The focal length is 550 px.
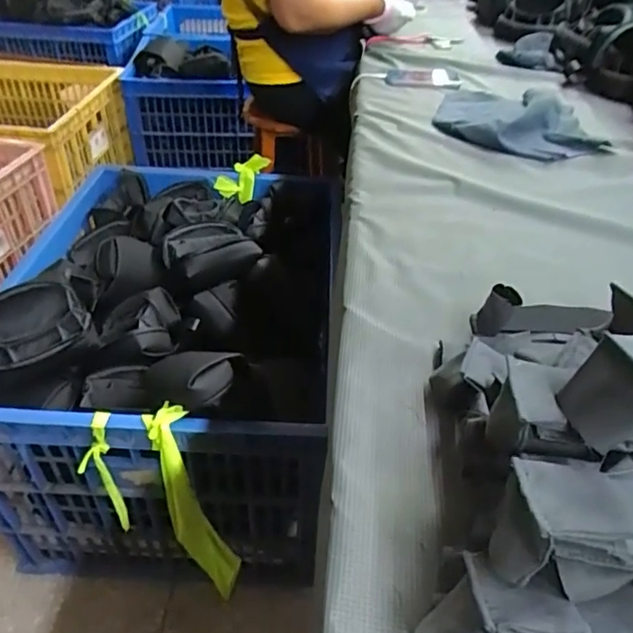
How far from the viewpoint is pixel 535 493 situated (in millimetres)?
271

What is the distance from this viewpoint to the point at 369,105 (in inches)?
39.30

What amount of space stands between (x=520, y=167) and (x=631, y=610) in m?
0.65

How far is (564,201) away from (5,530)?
1.11 meters

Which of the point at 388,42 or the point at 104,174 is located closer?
the point at 388,42

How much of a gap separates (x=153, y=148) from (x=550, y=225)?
2220 mm

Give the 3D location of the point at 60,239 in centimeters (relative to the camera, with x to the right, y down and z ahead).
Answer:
(-72.2, -21.6, 154.2)

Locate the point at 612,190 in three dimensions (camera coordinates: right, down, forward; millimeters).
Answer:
(407, -174, 755)

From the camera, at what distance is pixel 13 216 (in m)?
1.62

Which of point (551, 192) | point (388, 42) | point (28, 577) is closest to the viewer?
point (551, 192)

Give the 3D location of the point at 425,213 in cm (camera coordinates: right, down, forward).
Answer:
(13.8, -13.0, 69.3)

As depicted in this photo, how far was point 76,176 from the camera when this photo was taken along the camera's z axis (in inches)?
83.82

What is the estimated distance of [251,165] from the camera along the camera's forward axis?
1489 mm

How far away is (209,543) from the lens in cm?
92.2

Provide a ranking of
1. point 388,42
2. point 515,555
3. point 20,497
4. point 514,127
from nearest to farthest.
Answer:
point 515,555 → point 514,127 → point 20,497 → point 388,42

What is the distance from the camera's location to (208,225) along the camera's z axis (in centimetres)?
113.9

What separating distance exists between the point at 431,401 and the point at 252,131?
2.14 meters

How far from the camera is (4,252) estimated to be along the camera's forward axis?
158.4 centimetres

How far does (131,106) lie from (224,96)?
1.598 ft

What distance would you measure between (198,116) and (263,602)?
6.599 ft

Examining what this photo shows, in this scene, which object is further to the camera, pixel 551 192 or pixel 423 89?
pixel 423 89

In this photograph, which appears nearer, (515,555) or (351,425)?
(515,555)

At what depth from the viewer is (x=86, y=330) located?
925 mm
